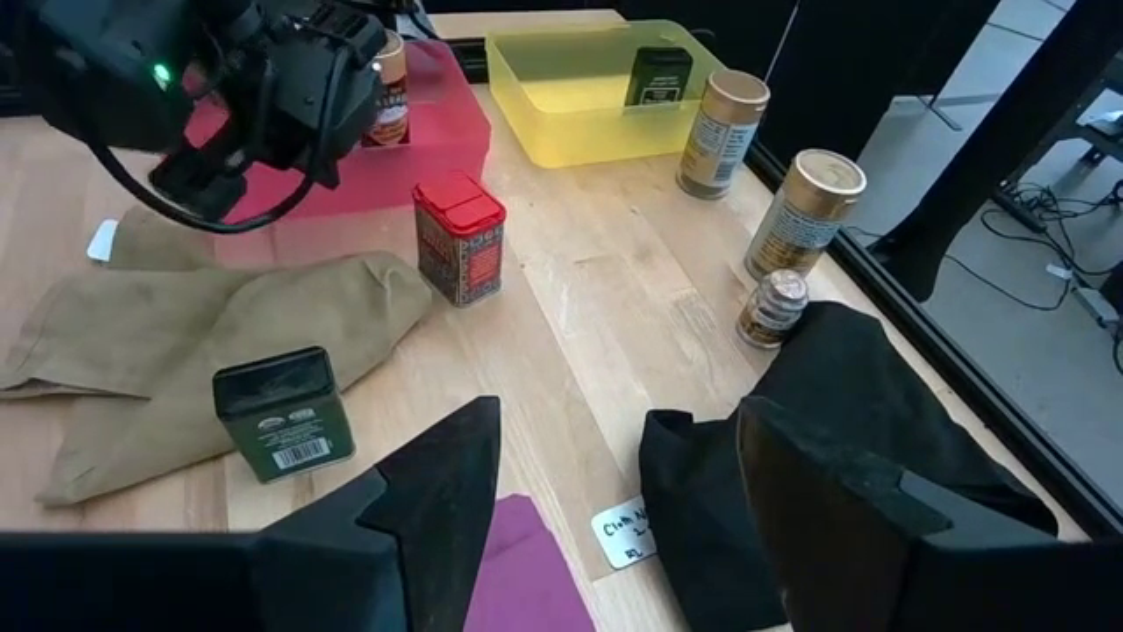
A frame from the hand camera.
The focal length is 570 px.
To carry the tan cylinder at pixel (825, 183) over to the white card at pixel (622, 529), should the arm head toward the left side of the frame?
Yes
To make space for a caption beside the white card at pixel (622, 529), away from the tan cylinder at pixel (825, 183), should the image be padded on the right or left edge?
Left
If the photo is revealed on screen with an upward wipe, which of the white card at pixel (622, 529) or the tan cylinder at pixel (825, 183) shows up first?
The white card
